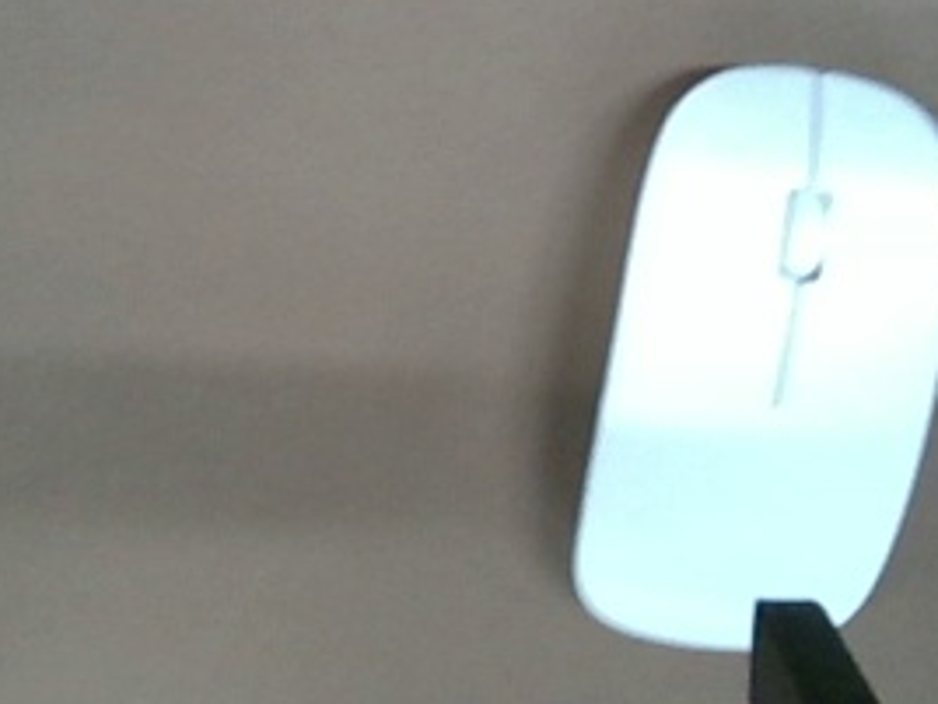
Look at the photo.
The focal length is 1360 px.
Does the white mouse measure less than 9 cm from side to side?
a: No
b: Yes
b

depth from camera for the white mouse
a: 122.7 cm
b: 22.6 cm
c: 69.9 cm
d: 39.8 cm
b

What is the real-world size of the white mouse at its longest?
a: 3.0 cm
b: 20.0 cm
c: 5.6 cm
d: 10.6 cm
d

